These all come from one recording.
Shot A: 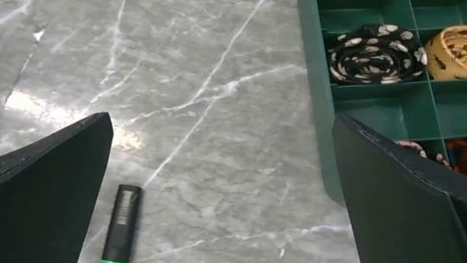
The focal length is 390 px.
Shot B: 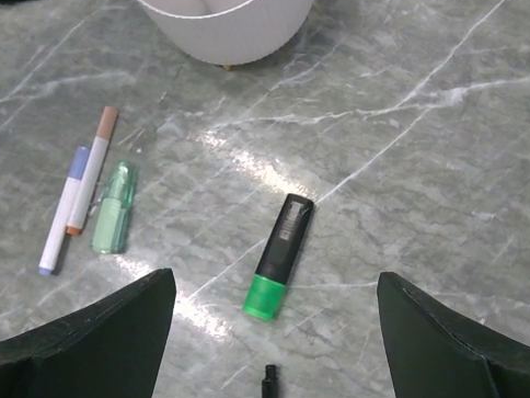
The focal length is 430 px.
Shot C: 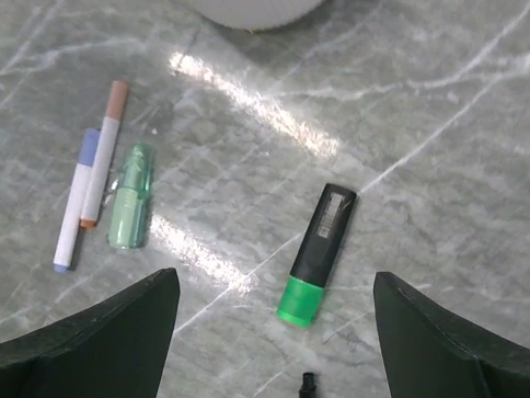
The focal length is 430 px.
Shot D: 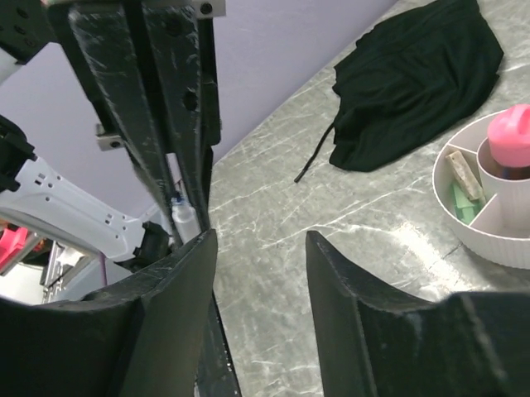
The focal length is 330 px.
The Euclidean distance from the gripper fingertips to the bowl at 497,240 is 24.4 cm.
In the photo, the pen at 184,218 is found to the left of the gripper.
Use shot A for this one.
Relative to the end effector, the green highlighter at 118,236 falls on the left.
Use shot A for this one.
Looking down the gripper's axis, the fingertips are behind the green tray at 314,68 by 19.9 cm.
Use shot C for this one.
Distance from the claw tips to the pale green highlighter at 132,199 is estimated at 23.0 cm.
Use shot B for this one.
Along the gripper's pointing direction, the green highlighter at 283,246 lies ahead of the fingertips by 13.2 cm.
